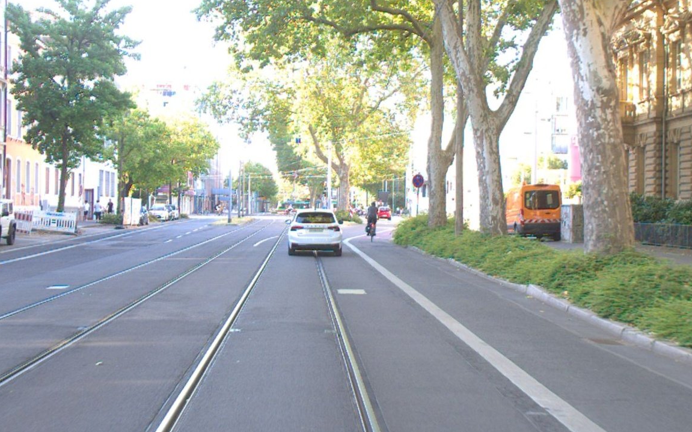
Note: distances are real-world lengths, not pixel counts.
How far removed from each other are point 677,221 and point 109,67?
2977cm

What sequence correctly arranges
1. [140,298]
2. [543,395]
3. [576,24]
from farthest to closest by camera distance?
1. [576,24]
2. [140,298]
3. [543,395]

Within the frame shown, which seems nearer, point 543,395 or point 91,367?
point 543,395

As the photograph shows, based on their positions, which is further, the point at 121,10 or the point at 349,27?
the point at 121,10

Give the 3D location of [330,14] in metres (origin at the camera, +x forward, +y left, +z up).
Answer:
(41.48, 0.64, 8.22)

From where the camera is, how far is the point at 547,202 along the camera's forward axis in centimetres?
4395

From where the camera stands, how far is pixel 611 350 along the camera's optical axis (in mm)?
11017

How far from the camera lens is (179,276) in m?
20.6

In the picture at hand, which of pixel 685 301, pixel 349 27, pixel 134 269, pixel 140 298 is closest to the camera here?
pixel 685 301

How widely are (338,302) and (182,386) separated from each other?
7268 mm

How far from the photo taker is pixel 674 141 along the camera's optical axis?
42167 mm

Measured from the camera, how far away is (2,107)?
55.9 metres

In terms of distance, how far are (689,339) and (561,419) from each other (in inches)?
168

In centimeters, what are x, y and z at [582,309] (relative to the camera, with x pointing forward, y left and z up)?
(1470, -355, -135)

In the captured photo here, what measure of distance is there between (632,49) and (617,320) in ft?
115

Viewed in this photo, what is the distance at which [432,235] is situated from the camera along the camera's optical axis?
34746 millimetres

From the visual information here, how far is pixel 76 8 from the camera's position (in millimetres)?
52463

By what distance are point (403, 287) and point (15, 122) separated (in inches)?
1812

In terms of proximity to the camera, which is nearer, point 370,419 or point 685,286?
point 370,419

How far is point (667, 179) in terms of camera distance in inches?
1669

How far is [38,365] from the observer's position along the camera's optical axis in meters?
8.98

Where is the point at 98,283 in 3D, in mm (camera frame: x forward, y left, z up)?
(18435, 4712, -1231)

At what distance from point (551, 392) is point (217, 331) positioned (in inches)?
192
